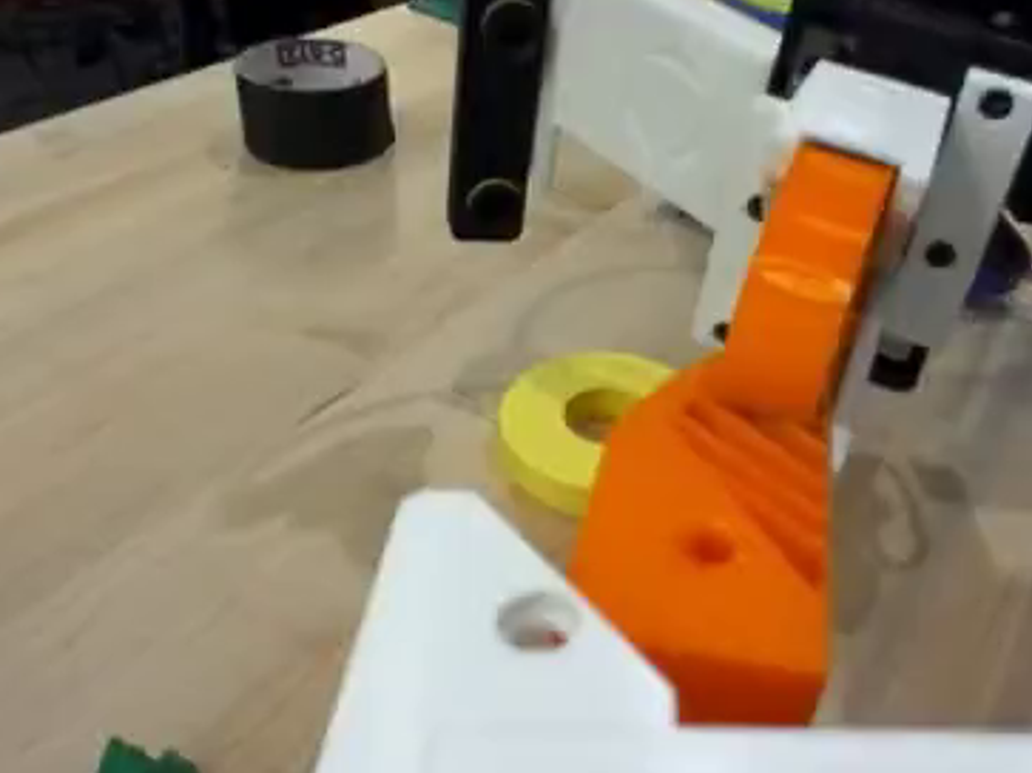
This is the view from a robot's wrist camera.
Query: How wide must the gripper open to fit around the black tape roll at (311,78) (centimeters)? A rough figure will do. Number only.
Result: 8
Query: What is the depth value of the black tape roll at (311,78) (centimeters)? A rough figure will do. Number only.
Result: 59
